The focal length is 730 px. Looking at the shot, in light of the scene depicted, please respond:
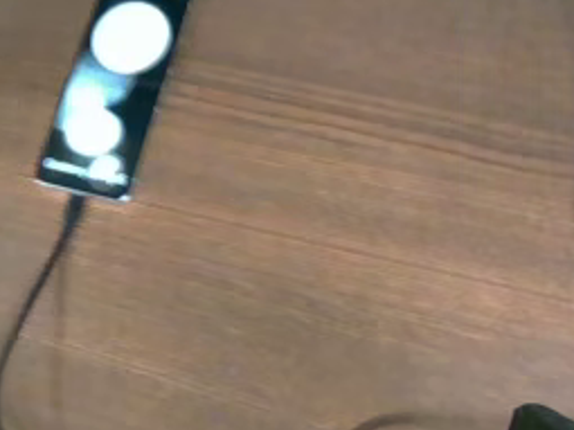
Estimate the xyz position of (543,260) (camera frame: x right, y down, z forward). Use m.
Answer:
(0.142, 0.024, 0.449)

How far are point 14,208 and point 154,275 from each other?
0.111 meters

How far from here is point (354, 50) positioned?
494 mm

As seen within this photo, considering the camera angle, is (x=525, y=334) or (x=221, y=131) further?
(x=221, y=131)

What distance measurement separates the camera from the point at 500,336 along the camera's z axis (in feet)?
1.436

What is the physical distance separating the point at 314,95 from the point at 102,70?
147 mm

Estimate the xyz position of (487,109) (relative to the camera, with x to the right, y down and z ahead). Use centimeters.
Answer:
(12.1, -6.6, 47.7)

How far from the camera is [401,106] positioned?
480 millimetres

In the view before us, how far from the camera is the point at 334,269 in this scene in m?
0.453

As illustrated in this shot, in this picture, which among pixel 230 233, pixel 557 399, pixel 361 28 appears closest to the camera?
pixel 557 399

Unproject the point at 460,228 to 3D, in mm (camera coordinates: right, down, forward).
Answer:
(99, 7, 456)

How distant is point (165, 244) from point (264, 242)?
63mm

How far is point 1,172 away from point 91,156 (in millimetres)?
68

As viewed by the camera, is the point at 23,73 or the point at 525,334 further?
the point at 23,73

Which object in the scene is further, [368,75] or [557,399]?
[368,75]

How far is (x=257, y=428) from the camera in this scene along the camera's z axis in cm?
42.9

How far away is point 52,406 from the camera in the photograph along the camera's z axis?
43.8 cm

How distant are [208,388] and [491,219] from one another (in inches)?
7.63

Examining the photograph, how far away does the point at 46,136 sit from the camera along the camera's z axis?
0.490 metres

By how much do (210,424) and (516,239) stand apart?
0.207 meters

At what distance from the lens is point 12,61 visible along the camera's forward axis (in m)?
0.510

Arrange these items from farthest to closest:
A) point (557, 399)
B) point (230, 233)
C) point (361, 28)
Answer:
point (361, 28)
point (230, 233)
point (557, 399)

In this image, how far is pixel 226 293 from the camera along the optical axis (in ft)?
1.483
